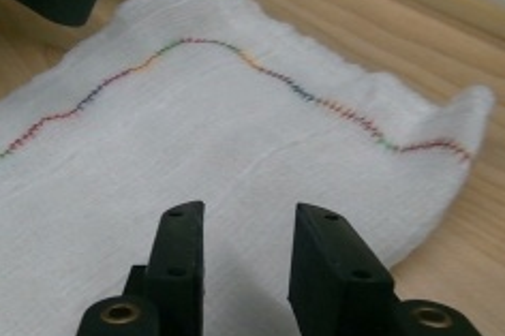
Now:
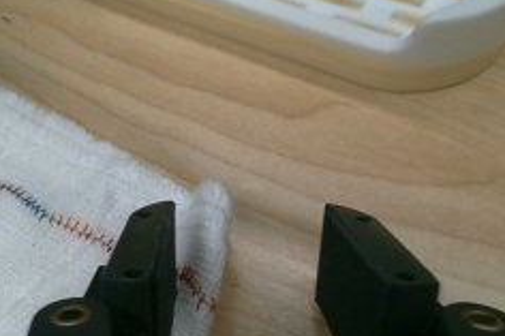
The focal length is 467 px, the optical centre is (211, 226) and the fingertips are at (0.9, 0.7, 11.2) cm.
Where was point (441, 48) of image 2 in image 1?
out of view
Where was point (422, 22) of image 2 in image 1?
out of view
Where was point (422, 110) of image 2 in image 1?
out of view
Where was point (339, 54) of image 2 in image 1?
out of view
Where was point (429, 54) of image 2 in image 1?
out of view
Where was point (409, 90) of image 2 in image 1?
out of view
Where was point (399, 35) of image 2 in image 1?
out of view
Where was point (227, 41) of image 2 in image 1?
[445, 15]
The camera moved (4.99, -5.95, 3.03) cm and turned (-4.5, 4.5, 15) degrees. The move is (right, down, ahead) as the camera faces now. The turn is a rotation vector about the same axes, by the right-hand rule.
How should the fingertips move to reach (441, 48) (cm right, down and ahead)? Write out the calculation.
Match in image 1: out of view, so can't triangulate
Depth ≈ 12.6 cm
Right of the camera = (x - centre x) · depth / focal length = (441 - 211) · 12.6 / 467 = 6.2 cm
Down from the camera = (y - centre y) · depth / focal length = (48 - 226) · 12.6 / 467 = -4.8 cm
From the fingertips = (right, down, depth) - fingertips = (6.2, -4.8, 12.6) - (0.9, 0.7, 11.2) = (5.3, -5.5, 1.4) cm
Would the fingertips close on that exact spot? no
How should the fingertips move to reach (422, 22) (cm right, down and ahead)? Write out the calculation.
Match in image 1: out of view, so can't triangulate
Depth ≈ 12.2 cm
Right of the camera = (x - centre x) · depth / focal length = (422 - 211) · 12.2 / 467 = 5.5 cm
Down from the camera = (y - centre y) · depth / focal length = (22 - 226) · 12.2 / 467 = -5.3 cm
From the fingertips = (right, down, depth) - fingertips = (5.5, -5.3, 12.2) - (0.9, 0.7, 11.2) = (4.6, -6.0, 1.0) cm
Would the fingertips close on that exact spot? no
